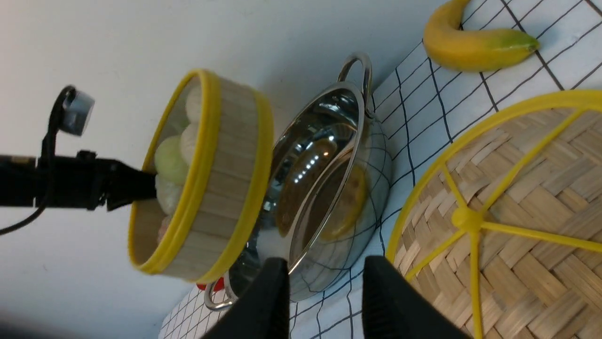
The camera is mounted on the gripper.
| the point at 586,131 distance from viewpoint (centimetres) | 25.5 |
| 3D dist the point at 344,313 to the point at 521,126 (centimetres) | 22.8 |
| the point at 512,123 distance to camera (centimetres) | 31.3 |
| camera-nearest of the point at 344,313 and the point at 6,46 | point at 344,313 |
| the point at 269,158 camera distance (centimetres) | 38.1 |
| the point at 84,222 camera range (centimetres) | 78.9 |
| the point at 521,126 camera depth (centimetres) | 30.2 |
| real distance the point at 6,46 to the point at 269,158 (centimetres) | 44.5 |
